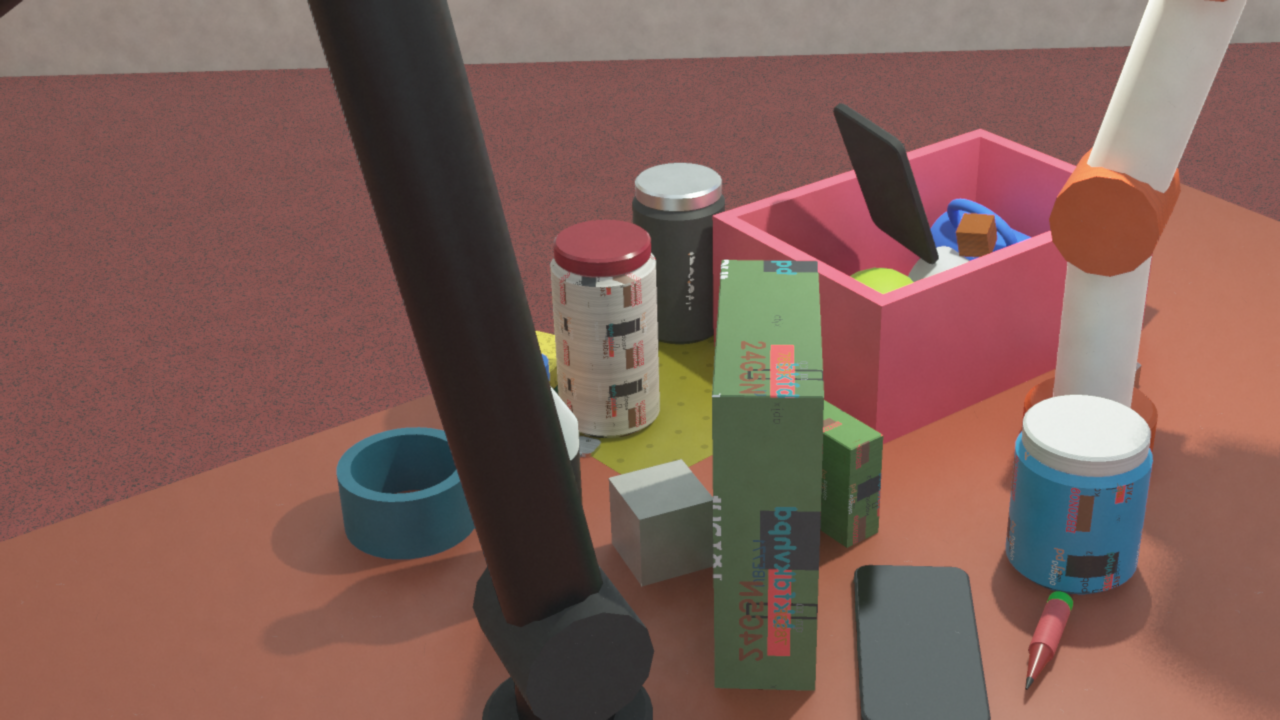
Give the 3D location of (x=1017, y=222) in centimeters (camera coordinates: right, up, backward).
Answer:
(33.3, 12.1, -142.4)

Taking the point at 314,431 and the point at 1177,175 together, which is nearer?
the point at 1177,175

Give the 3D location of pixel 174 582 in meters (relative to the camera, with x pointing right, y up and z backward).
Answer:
(-0.315, -0.151, -1.095)

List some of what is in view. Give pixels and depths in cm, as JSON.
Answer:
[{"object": "block", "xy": [661, 522], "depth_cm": 105.8}, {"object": "jar", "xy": [1079, 494], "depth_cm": 101.1}]

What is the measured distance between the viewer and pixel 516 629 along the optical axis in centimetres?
86.2

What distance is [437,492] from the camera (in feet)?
3.59

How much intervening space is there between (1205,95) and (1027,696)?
405mm

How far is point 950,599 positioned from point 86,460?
1.74 meters

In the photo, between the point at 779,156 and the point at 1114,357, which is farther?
the point at 779,156

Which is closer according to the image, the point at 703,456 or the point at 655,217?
the point at 703,456

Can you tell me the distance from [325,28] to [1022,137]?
2.95m

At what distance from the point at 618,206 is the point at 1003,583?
2.20m

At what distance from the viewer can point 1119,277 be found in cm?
111.3

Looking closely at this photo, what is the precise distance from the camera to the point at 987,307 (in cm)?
122.7

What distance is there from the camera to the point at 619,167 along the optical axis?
11.060ft

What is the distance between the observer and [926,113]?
358.7 cm

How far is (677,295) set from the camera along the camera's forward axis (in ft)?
4.38

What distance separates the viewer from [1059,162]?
1.37m
